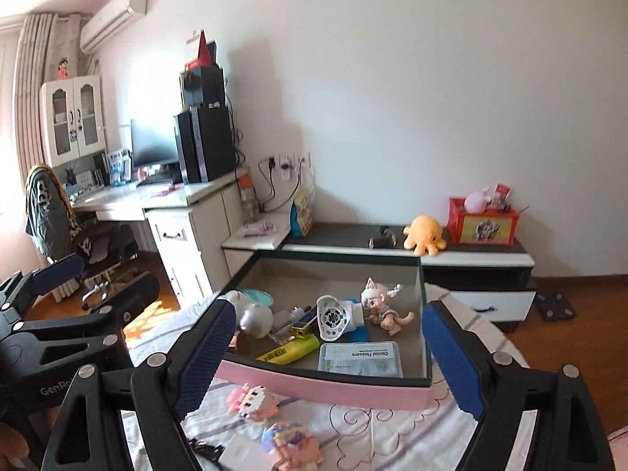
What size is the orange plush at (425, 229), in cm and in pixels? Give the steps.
Actual span ≈ 15.4 cm
Edge pixels: (425, 216), (425, 252)
Span in the image = 252 - 216 = 36 px
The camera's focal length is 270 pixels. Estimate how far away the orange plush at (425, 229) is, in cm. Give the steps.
Depth = focal length · actual span / span in the image = 270 · 15.4 / 36 = 115.5 cm
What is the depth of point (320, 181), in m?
1.43
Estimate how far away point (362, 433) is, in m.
0.21
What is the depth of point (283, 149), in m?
1.40
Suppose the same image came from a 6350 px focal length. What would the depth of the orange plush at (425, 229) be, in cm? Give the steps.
Depth = focal length · actual span / span in the image = 6350 · 15.4 / 36 = 2716.4 cm
